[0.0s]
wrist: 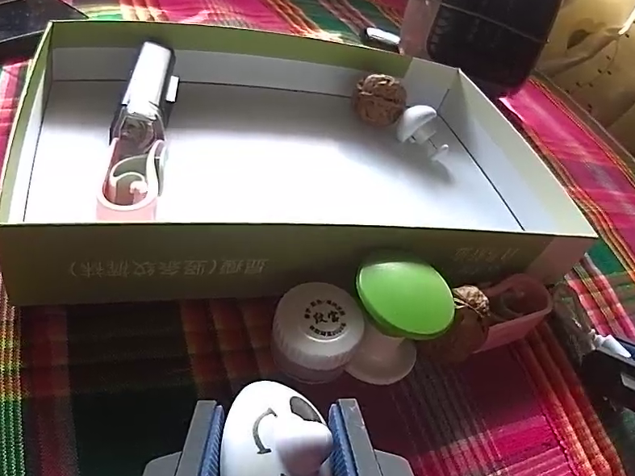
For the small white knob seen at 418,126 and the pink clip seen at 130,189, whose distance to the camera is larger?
the small white knob
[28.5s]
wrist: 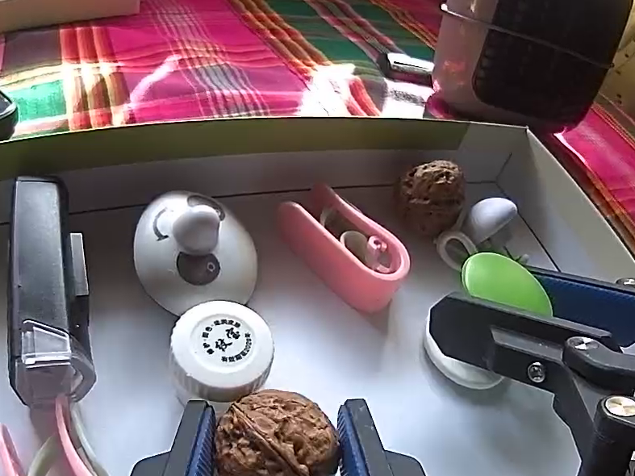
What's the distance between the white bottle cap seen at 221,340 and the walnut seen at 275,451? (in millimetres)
34 millimeters
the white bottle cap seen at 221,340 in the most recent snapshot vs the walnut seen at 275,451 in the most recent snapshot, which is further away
the white bottle cap
